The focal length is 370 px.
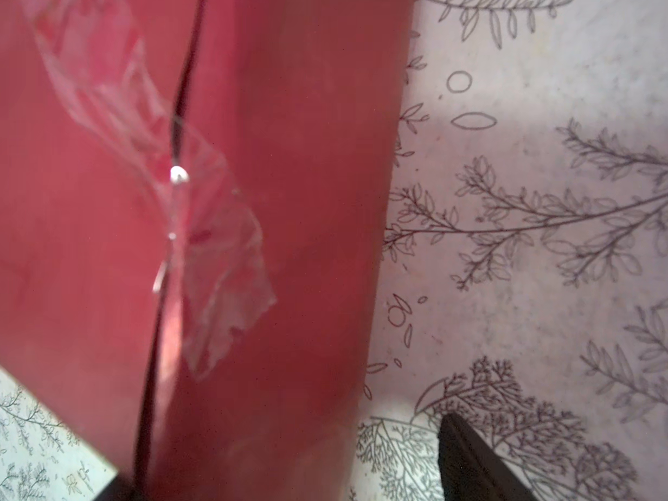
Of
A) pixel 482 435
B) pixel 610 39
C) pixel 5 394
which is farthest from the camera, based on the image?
pixel 5 394

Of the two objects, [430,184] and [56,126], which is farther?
[430,184]

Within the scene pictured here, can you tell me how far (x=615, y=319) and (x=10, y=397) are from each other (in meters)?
0.330

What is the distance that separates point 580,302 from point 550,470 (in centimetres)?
4.4

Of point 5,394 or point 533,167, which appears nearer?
point 533,167

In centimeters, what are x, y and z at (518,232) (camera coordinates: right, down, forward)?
(4.9, -0.5, 10.1)

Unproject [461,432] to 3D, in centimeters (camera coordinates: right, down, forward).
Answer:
(2.9, 3.9, 8.8)

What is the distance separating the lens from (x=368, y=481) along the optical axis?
0.419 ft

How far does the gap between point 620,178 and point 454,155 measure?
0.127 feet

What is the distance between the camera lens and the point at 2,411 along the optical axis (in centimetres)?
24.5

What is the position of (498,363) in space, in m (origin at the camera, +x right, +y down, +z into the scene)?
(0.046, 0.029, 0.106)

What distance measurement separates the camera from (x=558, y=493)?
0.104 m

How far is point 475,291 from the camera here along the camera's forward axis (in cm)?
10.7

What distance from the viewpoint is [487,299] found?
10.6 cm

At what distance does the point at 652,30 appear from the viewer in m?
0.085

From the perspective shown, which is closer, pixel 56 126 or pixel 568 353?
pixel 56 126

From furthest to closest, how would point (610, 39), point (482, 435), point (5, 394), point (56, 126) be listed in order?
point (5, 394) → point (482, 435) → point (610, 39) → point (56, 126)

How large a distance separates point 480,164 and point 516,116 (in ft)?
0.047

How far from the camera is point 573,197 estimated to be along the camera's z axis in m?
0.095

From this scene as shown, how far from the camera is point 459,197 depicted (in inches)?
4.17

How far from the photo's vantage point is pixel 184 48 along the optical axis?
0.163ft

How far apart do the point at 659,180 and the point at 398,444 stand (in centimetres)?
9.8
